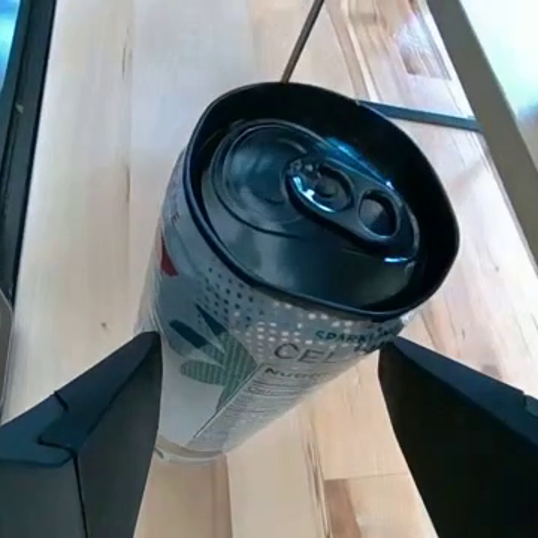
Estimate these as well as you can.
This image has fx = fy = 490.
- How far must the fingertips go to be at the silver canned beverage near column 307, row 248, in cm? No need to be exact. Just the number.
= 3
